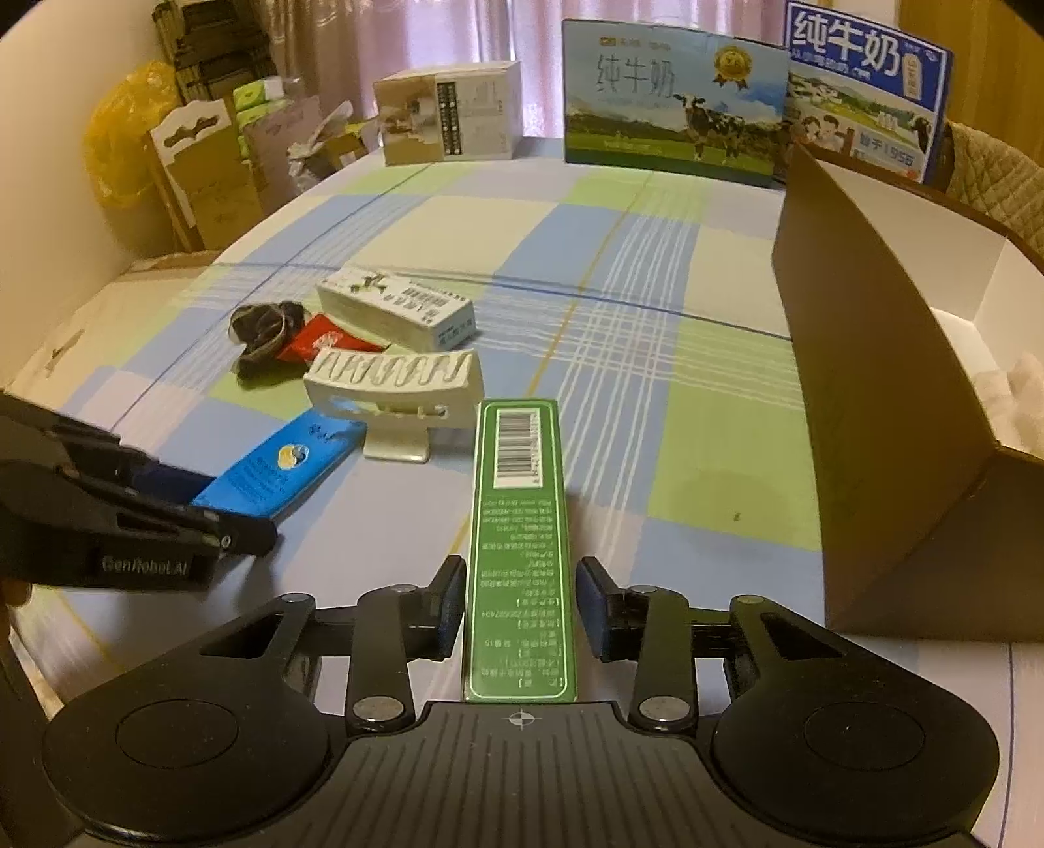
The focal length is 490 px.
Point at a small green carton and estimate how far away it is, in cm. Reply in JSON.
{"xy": [520, 655], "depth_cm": 10.7}
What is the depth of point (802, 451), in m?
0.235
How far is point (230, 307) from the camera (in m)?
0.364
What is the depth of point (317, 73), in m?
1.283
